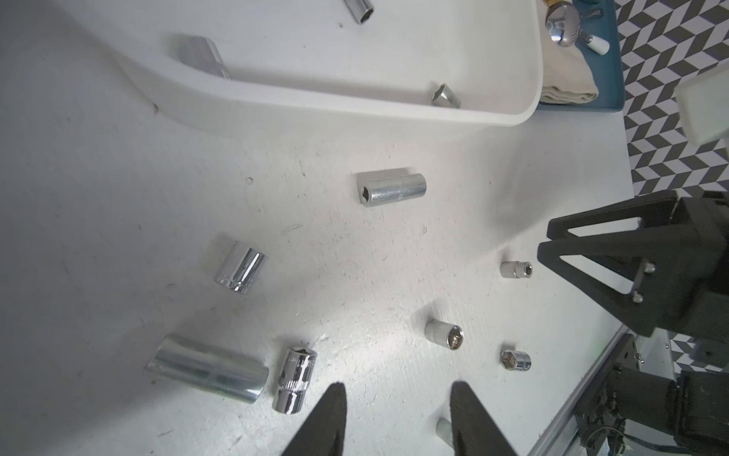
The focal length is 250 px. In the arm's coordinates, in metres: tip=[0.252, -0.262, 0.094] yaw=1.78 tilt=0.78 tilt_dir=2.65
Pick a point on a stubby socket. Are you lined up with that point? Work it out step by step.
Stubby socket: at (294, 379)
Where the gripper would land if it went straight down: (316, 338)
Offset right in the image ≈ -0.015 m
Offset up in the image ≈ -0.014 m
Image right, in the arm's axes = (cos(yaw), sin(yaw)) = (cos(1.78), sin(1.78)) = (-0.208, 0.978)
Image up, in the arm's axes = (-sin(yaw), cos(yaw)) = (-0.978, -0.208)
Move = offset right × image right + offset up × image up = -0.015 × (-0.208, 0.978) + (-0.014) × (-0.978, -0.208) = (0.017, -0.012) m
Goal = tip + move = (0.252, -0.262) + (0.017, -0.012) = (0.269, -0.274) m
Length of the move = √(0.017² + (-0.012)²) = 0.021 m
Lined up (within 0.02 m)? 0.021 ≥ 0.02, so no
